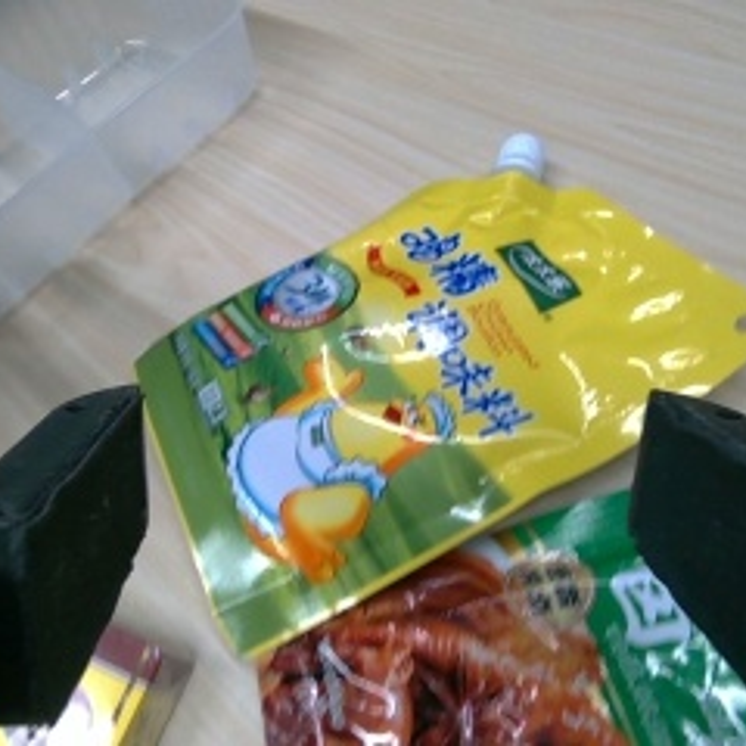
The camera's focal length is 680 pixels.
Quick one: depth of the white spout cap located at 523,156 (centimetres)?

around 28.4 centimetres

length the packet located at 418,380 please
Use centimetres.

around 20.2 centimetres

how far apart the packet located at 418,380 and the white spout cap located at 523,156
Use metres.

around 0.117 metres

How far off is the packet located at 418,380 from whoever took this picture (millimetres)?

around 236 millimetres

